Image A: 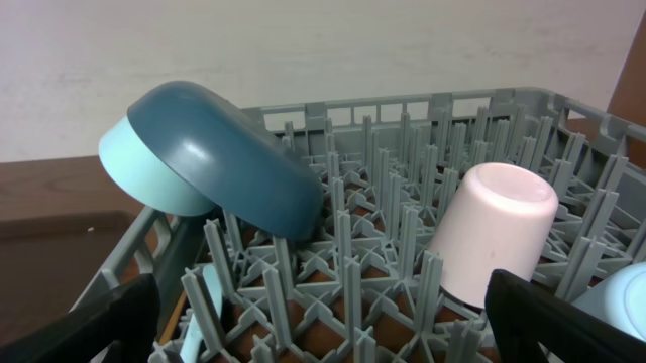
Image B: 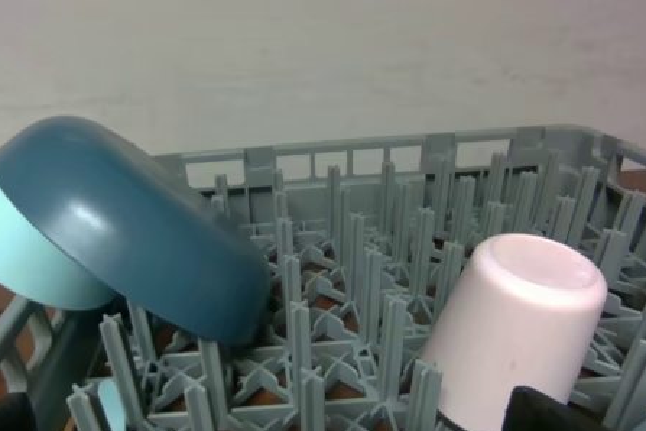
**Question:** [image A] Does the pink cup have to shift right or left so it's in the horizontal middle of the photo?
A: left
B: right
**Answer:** A: left

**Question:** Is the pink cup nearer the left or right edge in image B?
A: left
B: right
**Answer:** B: right

